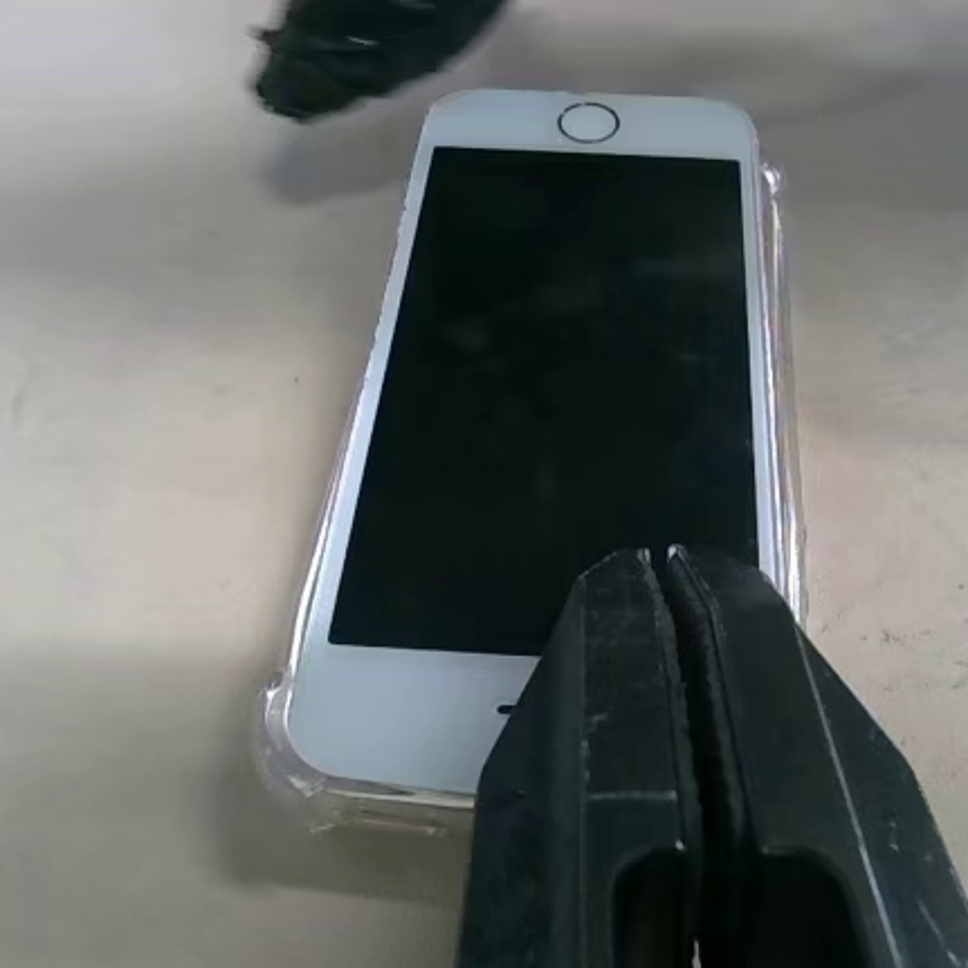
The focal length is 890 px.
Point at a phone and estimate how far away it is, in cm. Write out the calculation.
Position in the image: (567, 403)
Edge pixels: (358, 401), (782, 508)
Span in pixels = √((782 − 358)² + (508 − 401)²) = 437 px
Real span ≈ 6.0 cm
Depth = focal length × real span / span in pixels = 890 × 6.0 / 437 = 12.2 cm
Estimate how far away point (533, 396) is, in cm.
12.4
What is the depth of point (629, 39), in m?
0.182
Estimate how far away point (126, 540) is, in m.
0.120
